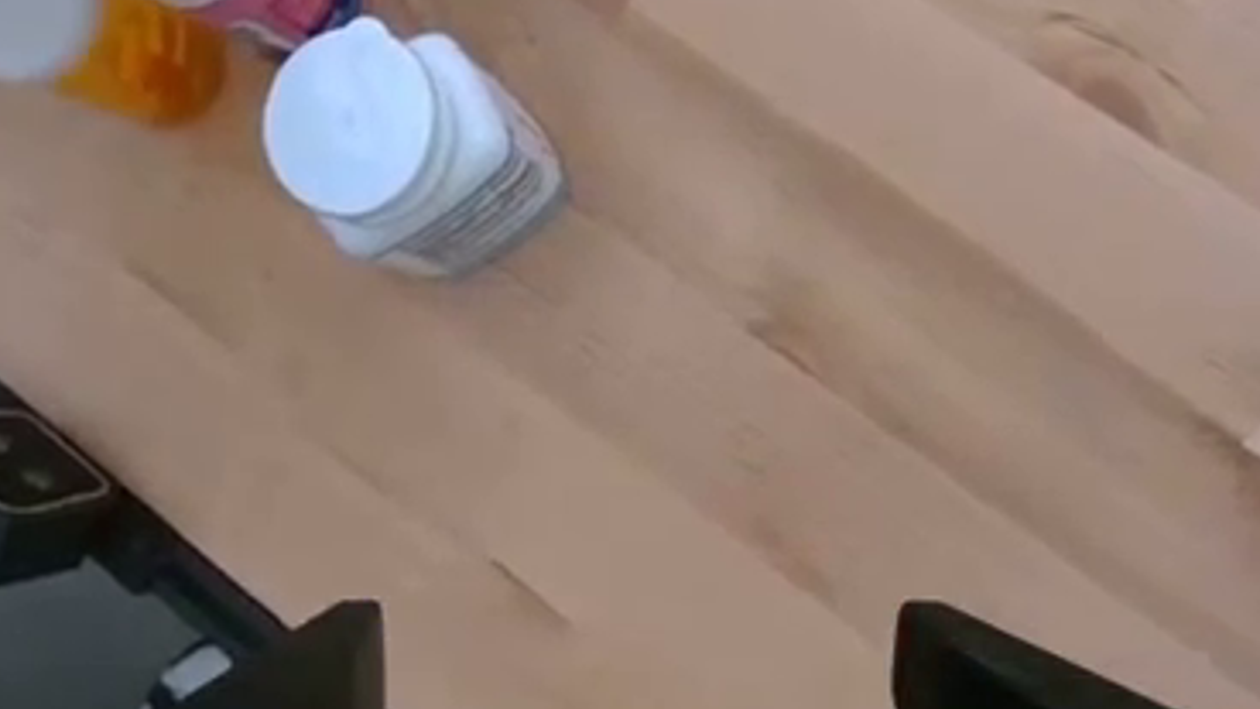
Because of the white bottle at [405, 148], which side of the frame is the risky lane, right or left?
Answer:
left
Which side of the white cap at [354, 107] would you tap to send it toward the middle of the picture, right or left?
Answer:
left
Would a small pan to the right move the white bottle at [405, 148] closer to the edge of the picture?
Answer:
yes
